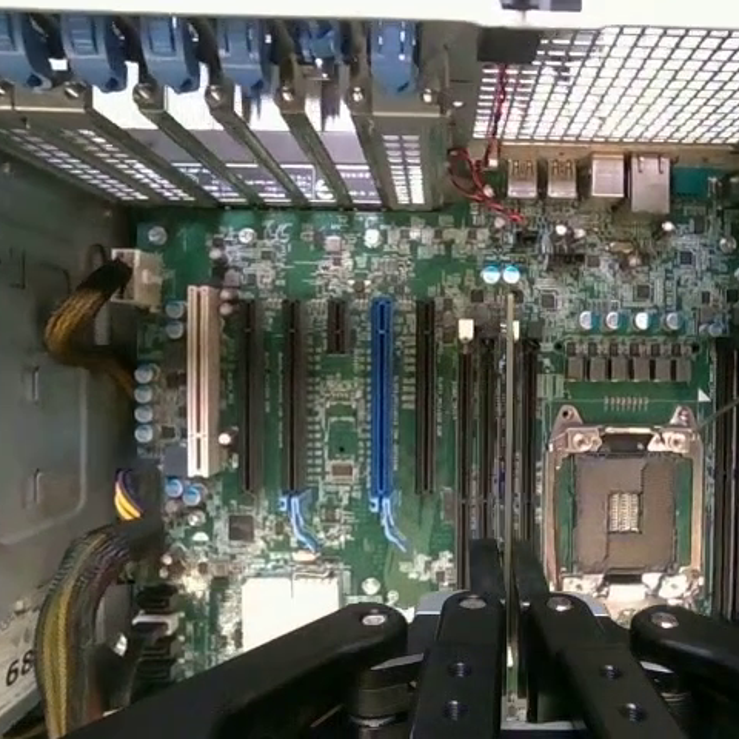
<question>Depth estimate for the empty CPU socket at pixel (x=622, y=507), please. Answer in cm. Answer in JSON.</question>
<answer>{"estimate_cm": 29.0}</answer>
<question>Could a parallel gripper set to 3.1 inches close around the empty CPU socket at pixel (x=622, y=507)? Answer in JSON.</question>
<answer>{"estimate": true}</answer>
